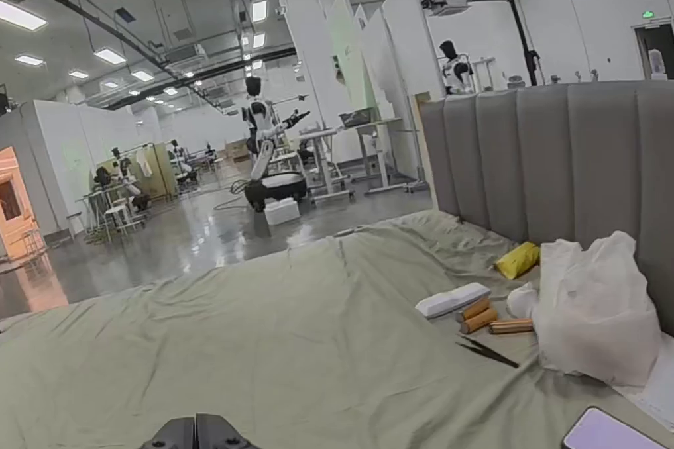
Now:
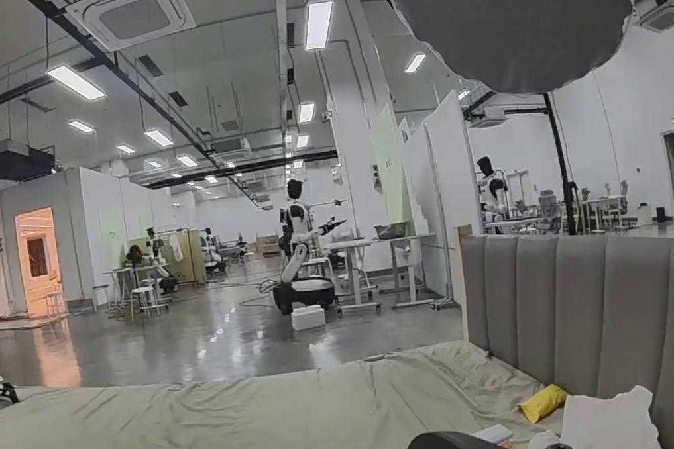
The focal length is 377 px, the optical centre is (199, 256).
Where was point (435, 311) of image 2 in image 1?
[409, 194]
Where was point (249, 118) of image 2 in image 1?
[201, 24]
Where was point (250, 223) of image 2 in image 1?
[217, 130]
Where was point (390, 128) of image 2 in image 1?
[345, 15]
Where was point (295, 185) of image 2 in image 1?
[253, 81]
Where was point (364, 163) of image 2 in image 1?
[324, 56]
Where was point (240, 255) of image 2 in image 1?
[210, 163]
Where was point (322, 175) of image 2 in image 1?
[283, 73]
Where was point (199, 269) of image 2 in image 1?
[170, 181]
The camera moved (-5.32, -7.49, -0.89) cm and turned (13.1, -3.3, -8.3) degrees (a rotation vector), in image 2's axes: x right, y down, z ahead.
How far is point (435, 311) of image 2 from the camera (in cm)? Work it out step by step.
Match in image 1: (409, 194)
Lens distortion: too large to triangulate
Depth ≈ 311.4 cm
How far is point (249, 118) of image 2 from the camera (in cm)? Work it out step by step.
Match in image 1: (201, 24)
Lens distortion: too large to triangulate
Depth ≈ 804.3 cm
